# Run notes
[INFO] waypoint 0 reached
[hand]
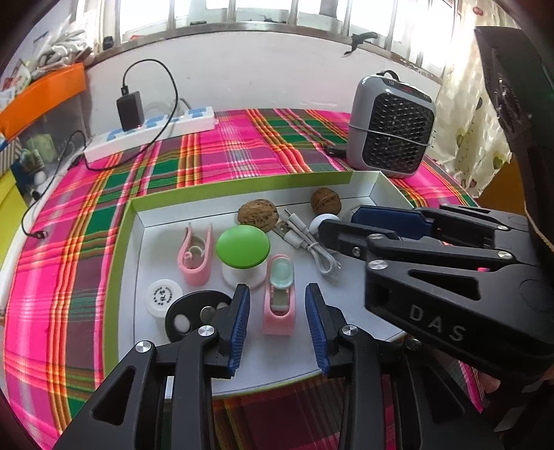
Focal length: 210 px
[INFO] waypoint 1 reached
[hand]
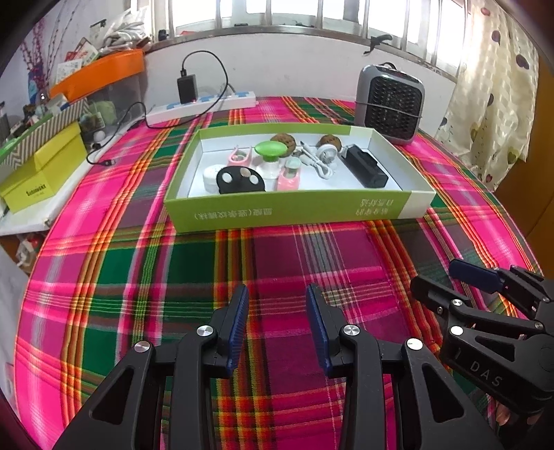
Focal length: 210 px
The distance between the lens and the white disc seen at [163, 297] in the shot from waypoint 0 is 11.1 centimeters.
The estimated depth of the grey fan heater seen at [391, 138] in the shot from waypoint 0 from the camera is 21.2 centimeters.
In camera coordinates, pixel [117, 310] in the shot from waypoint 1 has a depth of 11.9 centimeters.
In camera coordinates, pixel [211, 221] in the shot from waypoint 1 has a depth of 15.8 centimeters.
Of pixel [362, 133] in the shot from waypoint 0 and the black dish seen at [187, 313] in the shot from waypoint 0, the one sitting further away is pixel [362, 133] in the shot from waypoint 0.
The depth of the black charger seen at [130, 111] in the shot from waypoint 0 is 25.1 centimeters.
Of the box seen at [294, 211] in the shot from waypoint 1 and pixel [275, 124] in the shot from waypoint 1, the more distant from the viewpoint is pixel [275, 124] in the shot from waypoint 1.
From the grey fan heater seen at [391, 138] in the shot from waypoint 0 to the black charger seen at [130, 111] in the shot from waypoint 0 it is 39.8 centimeters.
